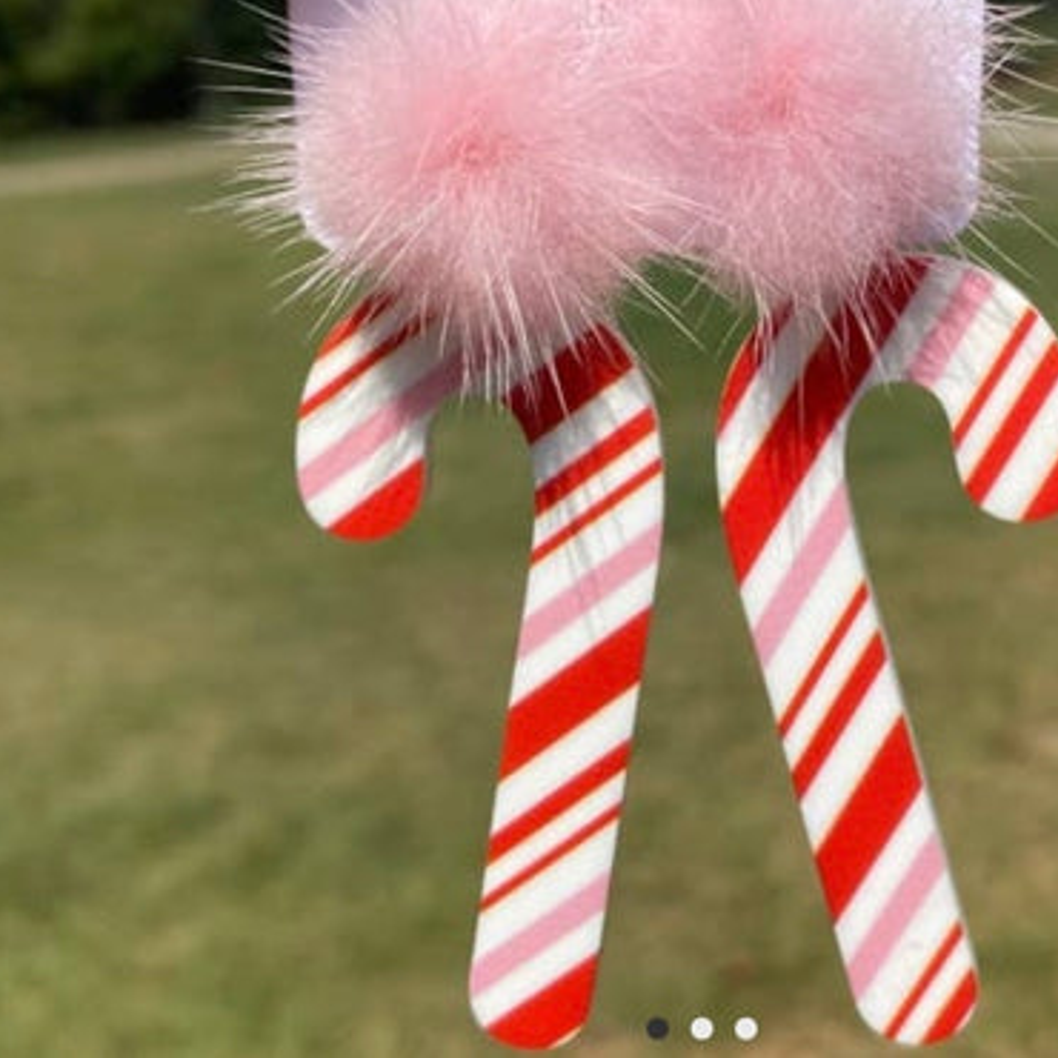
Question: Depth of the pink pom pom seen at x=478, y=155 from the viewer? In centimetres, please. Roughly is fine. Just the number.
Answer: 20

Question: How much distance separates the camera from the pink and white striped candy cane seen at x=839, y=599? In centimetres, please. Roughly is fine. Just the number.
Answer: 22

